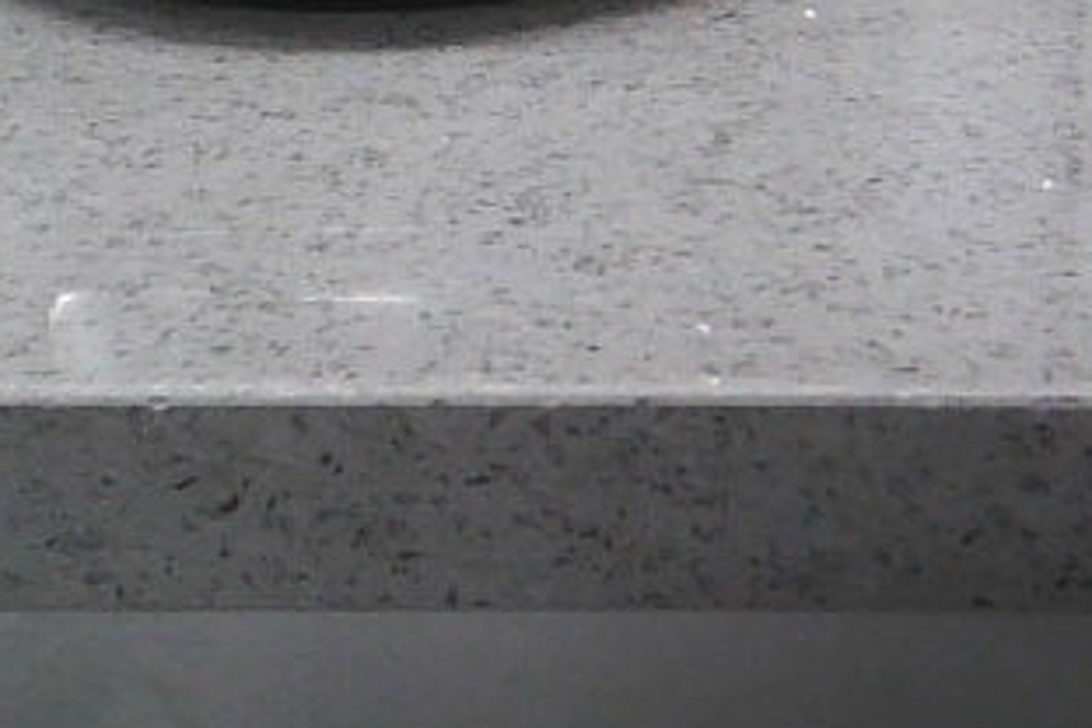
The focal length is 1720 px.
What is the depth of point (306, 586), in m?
0.263
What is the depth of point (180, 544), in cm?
26.0
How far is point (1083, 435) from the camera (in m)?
0.251
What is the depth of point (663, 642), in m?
0.291
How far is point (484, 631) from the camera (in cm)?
29.1
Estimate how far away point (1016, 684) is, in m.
0.295
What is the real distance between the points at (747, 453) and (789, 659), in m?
0.059
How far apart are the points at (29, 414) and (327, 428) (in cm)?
4.4
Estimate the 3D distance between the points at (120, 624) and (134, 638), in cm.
0.3
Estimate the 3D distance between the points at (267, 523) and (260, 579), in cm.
1.1
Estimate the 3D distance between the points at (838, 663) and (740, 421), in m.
0.065
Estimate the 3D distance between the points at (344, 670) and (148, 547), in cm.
4.9
